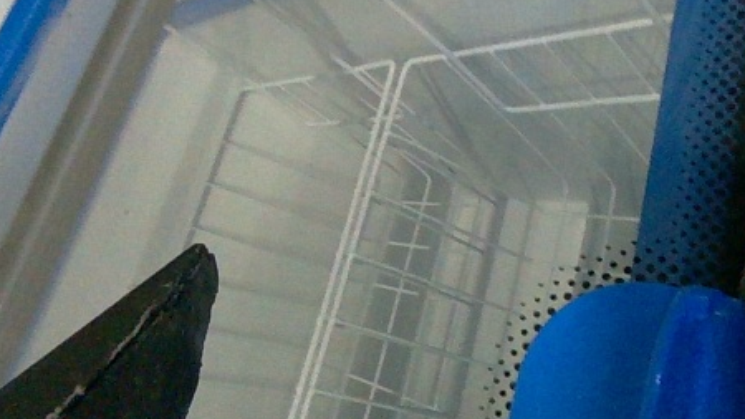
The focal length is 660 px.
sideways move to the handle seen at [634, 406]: 2.3 cm to the right
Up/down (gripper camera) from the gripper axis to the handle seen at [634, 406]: Down
